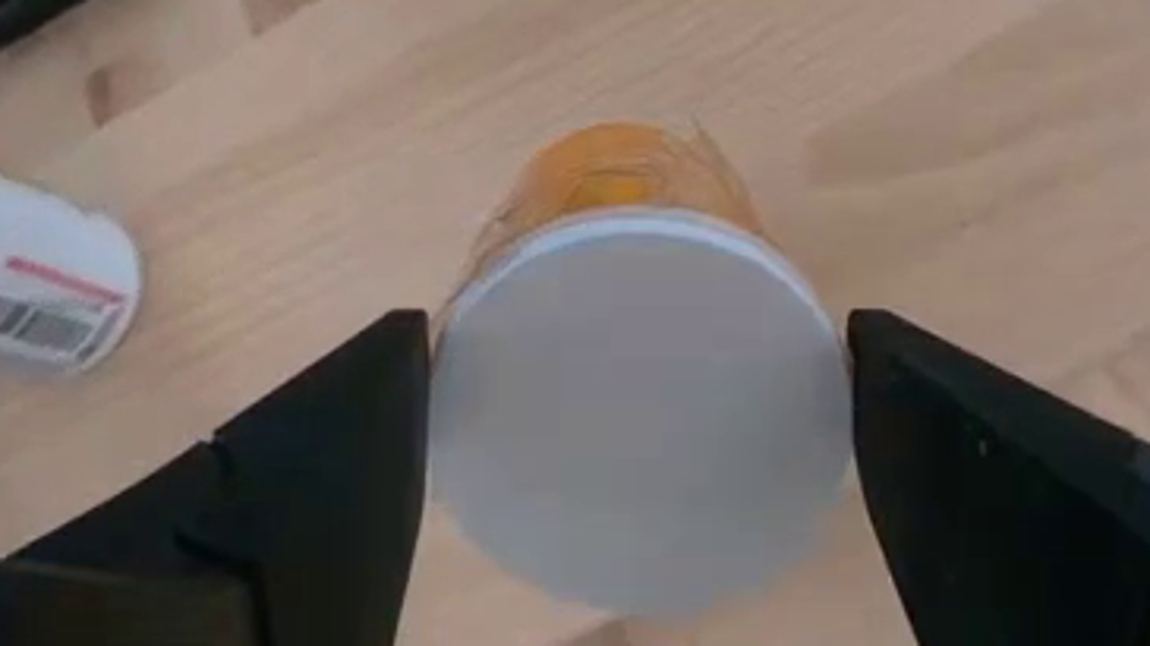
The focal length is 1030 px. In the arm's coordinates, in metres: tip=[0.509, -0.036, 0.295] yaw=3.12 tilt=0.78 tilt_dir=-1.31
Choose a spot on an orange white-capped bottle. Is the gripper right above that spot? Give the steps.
Orange white-capped bottle: pixel (638, 401)
Where the gripper would land: (650, 348)
Offset right in the image: about -0.002 m
Offset up in the image: about -0.005 m
Image right, in the arm's axes = (cos(yaw), sin(yaw)) = (cos(3.12), sin(3.12)) = (-1.000, 0.022)
Image up, in the arm's axes = (-sin(yaw), cos(yaw)) = (-0.022, -1.000)
Move = offset right * image right + offset up * image up = -0.002 * (-1.000, 0.022) + (-0.005) * (-0.022, -1.000) = (0.002, 0.005) m
Goal = tip + move = (0.509, -0.036) + (0.002, 0.005) = (0.511, -0.031) m
Distance to move = sqrt(0.002^2 + 0.005^2) = 0.005 m
Lined up (within 0.02 m)? 0.005 < 0.02, so yes
